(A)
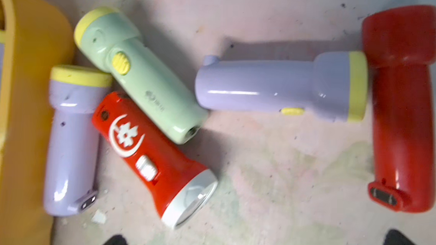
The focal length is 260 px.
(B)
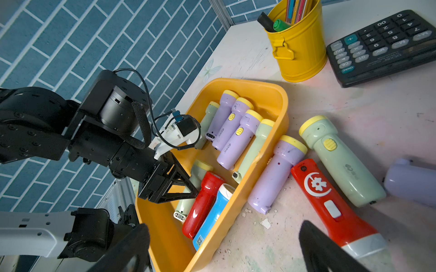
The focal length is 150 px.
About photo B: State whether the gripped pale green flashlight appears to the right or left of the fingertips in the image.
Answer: Right.
